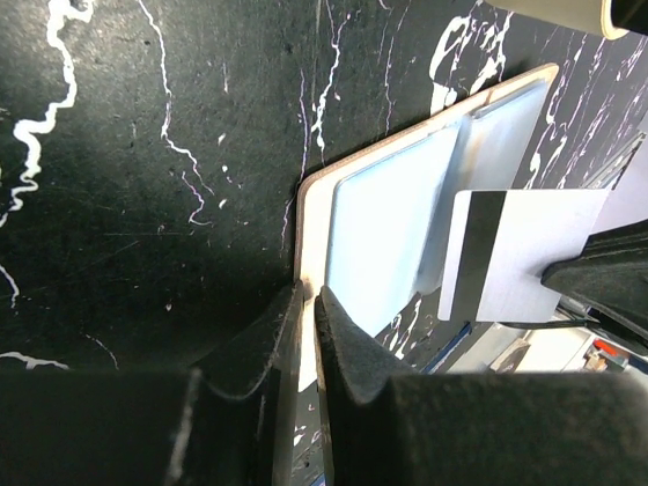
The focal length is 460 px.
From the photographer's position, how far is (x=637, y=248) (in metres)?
0.18

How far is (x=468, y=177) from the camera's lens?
0.19 meters

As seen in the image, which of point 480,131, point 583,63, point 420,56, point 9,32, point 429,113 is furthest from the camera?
point 583,63

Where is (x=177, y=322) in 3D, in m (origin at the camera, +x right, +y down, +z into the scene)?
(-0.038, 0.021, 0.117)

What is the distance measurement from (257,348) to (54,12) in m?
0.07

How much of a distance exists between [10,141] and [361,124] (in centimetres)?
8.9

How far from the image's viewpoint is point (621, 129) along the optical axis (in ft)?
1.62

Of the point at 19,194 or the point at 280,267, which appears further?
the point at 280,267

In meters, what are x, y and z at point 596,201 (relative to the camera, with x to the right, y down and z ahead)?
(0.103, -0.015, 0.172)

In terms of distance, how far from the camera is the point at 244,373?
77 millimetres

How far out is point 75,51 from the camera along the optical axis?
0.219 ft

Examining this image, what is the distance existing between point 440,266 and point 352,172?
11.0 cm

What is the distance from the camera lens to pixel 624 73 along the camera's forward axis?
1.178 ft

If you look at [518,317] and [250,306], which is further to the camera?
[518,317]

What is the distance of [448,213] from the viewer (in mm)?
201

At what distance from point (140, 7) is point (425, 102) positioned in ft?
0.34

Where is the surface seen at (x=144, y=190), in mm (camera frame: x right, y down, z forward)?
(-36, -10, 89)

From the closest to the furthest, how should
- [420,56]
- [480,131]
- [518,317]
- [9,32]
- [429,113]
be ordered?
[9,32] < [420,56] < [429,113] < [480,131] < [518,317]

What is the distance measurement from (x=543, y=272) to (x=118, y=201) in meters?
0.18

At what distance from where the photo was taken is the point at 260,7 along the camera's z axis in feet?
0.28

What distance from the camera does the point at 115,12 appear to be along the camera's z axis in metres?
0.07

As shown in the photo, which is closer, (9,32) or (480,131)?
(9,32)
